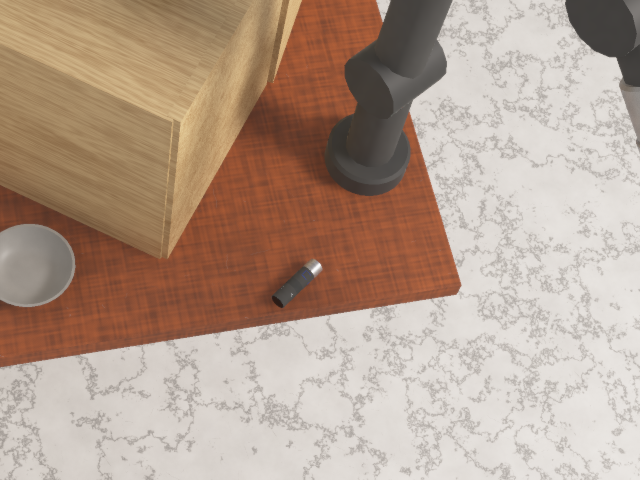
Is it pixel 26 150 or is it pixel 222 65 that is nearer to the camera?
pixel 222 65

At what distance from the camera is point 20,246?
152.9 cm

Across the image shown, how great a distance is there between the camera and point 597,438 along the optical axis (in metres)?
2.42

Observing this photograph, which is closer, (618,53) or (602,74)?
(618,53)

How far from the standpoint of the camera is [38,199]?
1557mm

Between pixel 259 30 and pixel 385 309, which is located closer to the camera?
pixel 259 30

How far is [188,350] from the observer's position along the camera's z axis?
7.843 ft

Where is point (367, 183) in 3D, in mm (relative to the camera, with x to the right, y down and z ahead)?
(54, -64, 1597)

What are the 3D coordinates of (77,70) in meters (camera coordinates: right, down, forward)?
(-0.226, -0.158, 1.311)

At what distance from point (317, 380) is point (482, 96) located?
68.5cm

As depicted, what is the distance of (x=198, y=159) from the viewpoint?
1.47 m

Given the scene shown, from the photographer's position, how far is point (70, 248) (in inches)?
59.72

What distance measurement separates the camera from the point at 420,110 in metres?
2.68

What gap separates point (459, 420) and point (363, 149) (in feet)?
3.09

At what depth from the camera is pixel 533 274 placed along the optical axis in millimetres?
2551

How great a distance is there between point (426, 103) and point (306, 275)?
1.20 m

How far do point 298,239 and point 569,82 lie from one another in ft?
4.32

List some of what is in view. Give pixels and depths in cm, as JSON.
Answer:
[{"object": "bowl", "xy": [34, 265], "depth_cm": 152.4}]
